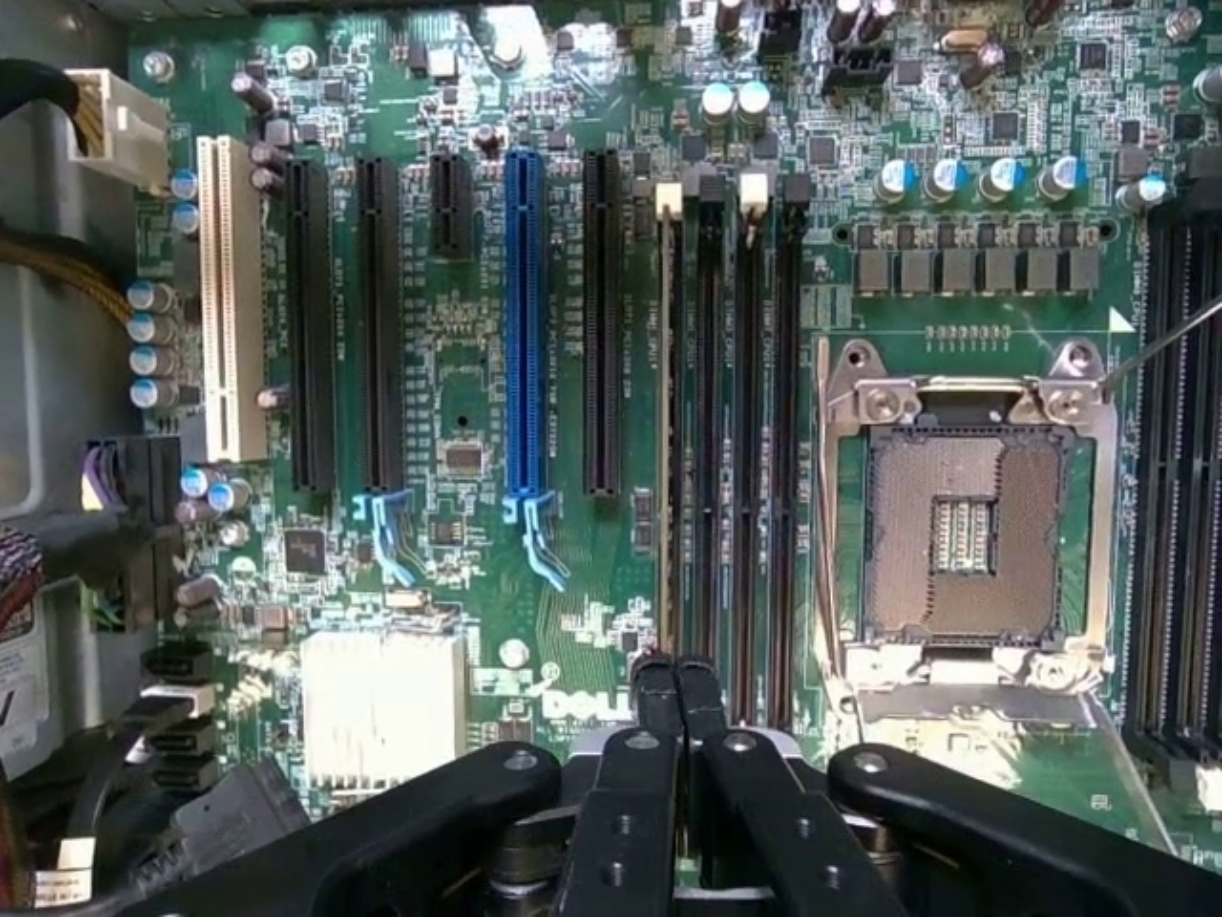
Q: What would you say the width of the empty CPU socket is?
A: 4.8 centimeters
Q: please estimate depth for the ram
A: 18.4 centimeters
